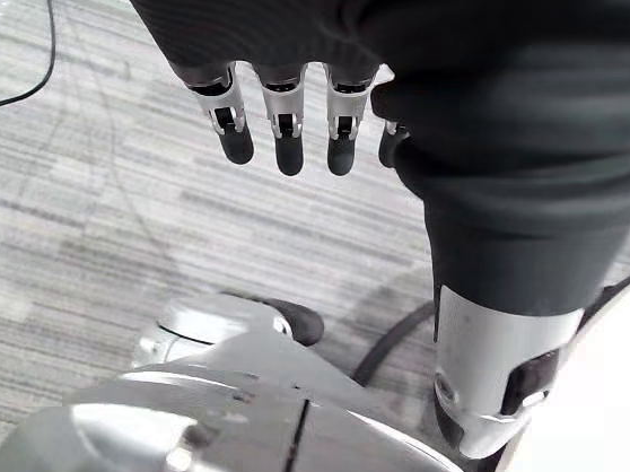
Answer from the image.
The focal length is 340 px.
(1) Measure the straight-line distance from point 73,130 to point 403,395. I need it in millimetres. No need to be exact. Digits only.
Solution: 720
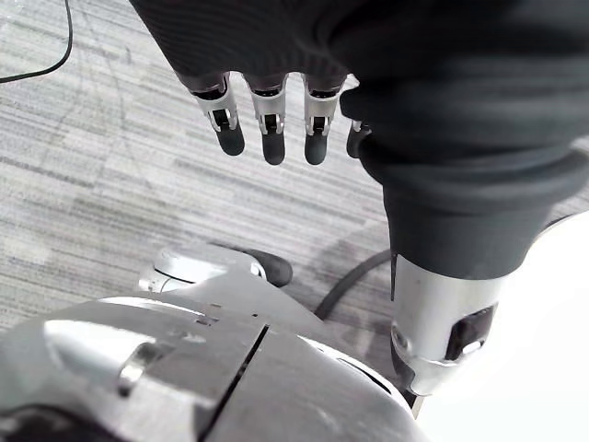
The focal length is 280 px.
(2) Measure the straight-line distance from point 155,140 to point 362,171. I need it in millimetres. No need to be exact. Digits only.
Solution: 452
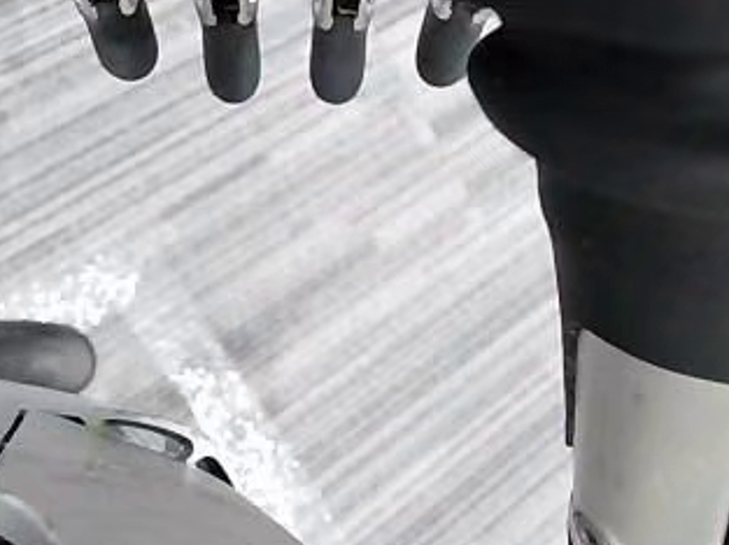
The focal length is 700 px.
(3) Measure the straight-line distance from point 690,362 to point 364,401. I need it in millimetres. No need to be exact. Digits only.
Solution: 558
